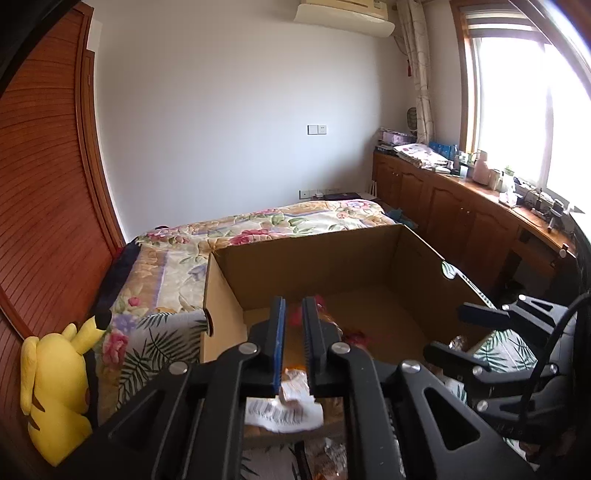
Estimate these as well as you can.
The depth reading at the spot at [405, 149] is 5 ft.
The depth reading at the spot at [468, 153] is 4 ft.
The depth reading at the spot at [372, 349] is 1 ft.
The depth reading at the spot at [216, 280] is 1 ft.
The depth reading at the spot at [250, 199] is 6 ft.
